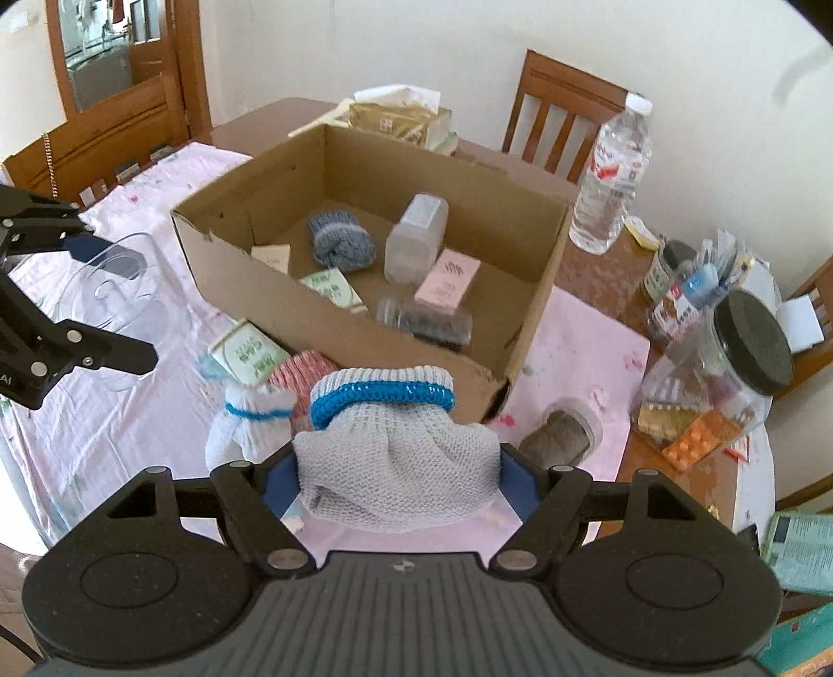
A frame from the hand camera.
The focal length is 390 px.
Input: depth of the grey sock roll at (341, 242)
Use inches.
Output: 13.9
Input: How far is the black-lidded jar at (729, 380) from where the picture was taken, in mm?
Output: 215
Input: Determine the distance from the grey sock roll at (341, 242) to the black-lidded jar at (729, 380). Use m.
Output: 0.356
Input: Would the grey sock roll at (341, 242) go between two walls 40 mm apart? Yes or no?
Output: no
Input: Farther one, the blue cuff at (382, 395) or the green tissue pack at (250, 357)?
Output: green tissue pack
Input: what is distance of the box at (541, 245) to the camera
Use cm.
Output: 36.0
